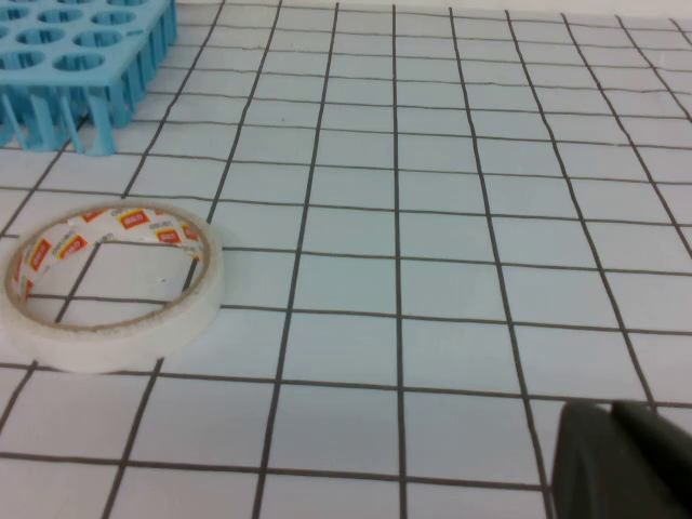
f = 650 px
- Along the viewing direction, how far away is the spot at (593, 71)?
- 49.0 centimeters.
- Along the viewing direction, how far away is the spot at (359, 51)?
- 50.0 centimeters.
- Along the viewing direction, how far away is the spot at (62, 76)?
- 34.0 centimeters.
- Along the viewing direction, how far away is the spot at (322, 458)?
- 23.4 centimeters.
- Along the viewing direction, how far away is the spot at (500, 230)?
- 34.0 centimeters.
